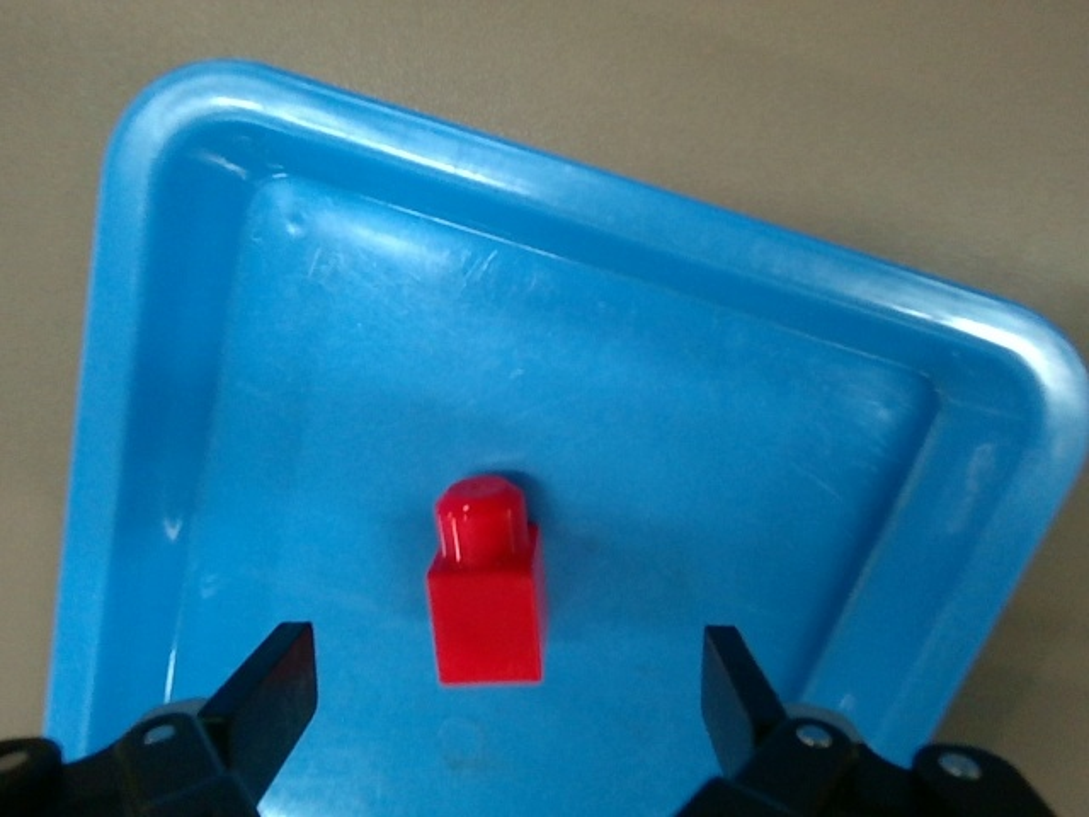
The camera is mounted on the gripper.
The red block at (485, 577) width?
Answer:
32 mm
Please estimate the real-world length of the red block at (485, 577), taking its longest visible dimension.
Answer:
60 mm
